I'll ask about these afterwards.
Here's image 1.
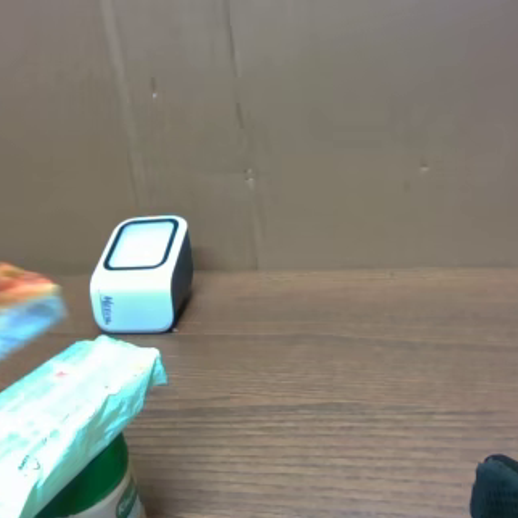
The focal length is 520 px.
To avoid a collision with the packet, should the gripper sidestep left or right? Right.
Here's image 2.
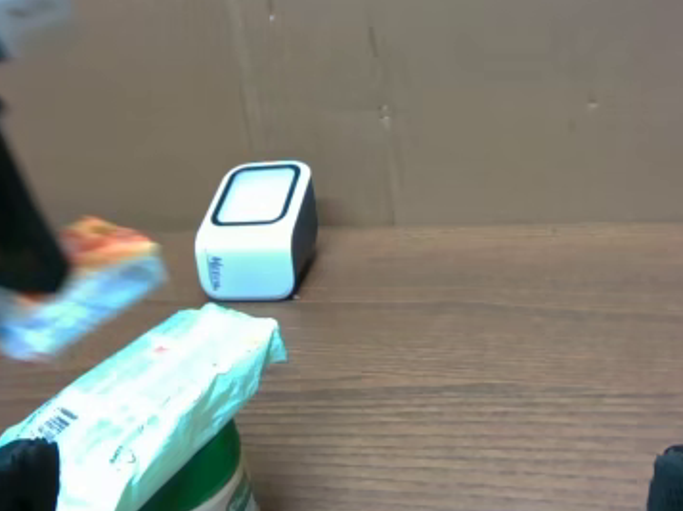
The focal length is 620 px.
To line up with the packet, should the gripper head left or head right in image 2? Left.
